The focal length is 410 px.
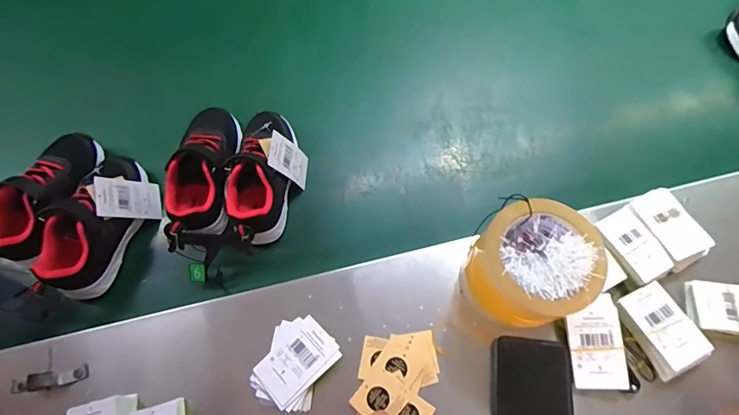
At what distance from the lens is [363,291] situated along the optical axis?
0.469 meters

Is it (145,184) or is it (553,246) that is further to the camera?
(145,184)

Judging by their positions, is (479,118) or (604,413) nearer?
(604,413)

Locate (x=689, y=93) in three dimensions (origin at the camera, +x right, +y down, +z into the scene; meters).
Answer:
(0.497, -0.177, 0.629)

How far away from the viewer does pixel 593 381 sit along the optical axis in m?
0.410

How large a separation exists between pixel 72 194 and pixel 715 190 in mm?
780

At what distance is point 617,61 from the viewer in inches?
25.34

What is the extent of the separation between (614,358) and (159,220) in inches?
21.97

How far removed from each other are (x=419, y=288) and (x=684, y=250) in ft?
0.952

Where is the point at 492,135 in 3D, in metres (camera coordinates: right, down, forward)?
(0.172, -0.100, 0.564)

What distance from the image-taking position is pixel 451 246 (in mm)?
483

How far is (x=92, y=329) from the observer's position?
466mm

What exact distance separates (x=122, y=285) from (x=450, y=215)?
16.94 inches

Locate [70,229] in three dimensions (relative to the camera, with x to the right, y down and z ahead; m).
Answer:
(-0.345, 0.026, 0.468)

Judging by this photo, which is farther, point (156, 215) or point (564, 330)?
point (156, 215)

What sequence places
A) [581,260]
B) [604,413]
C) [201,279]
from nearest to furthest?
[581,260] → [604,413] → [201,279]

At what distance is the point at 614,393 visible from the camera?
412 mm

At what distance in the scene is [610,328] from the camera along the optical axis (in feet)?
1.346

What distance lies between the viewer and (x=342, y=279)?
1.560 feet

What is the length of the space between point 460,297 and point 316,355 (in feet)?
0.571

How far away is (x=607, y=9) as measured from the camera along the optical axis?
64.0 cm

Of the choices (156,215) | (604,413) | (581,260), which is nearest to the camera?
(581,260)

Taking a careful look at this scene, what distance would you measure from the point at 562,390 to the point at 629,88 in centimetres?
49.6
